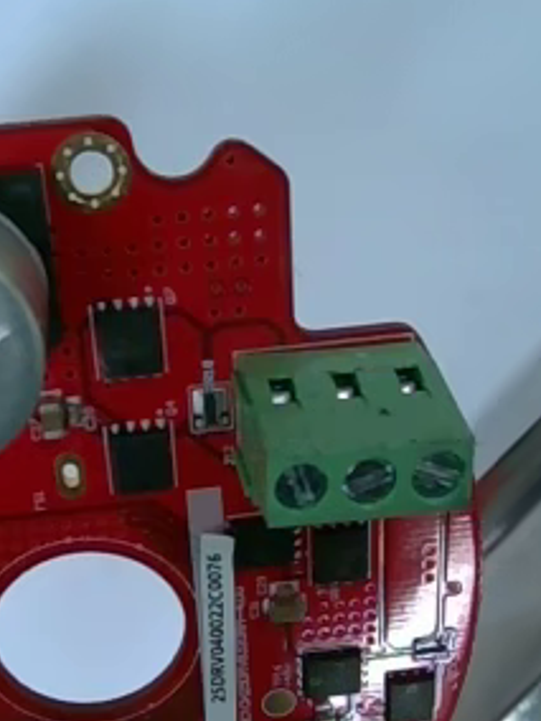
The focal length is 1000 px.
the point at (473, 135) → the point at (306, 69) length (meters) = 0.029
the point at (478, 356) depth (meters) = 0.172
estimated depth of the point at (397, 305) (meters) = 0.166
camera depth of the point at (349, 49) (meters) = 0.152
